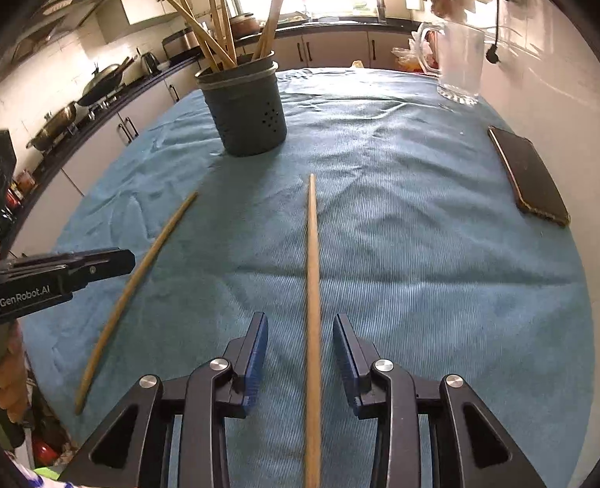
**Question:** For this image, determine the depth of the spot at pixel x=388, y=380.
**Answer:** Close to 6.7 cm.

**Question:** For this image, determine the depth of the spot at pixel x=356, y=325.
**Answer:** Close to 12.7 cm.

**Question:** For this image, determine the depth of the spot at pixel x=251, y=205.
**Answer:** Close to 19.7 cm.

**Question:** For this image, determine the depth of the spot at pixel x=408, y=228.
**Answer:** Close to 15.9 cm.

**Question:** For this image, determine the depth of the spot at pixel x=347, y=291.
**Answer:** Close to 14.0 cm.

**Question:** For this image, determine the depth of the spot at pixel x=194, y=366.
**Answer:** Close to 12.4 cm.

